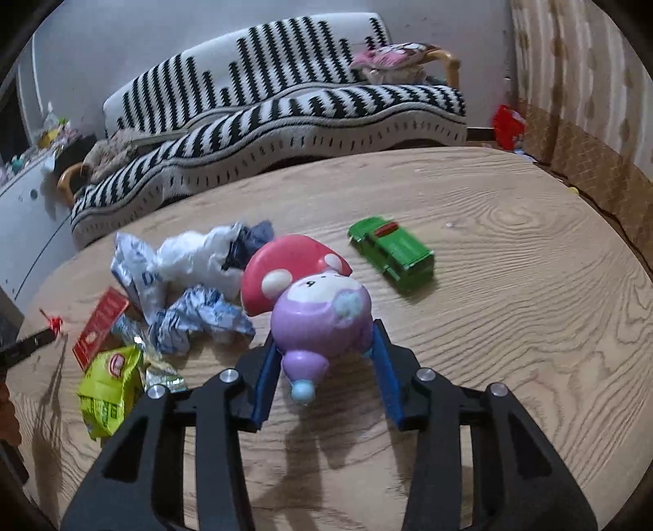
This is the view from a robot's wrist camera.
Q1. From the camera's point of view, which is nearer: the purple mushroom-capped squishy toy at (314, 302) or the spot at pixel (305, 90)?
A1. Should be the purple mushroom-capped squishy toy at (314, 302).

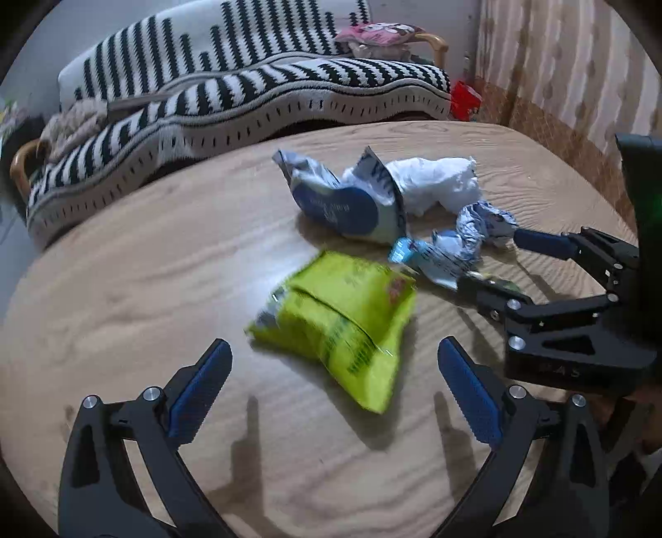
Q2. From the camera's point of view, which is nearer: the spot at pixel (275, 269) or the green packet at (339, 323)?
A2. Should be the green packet at (339, 323).

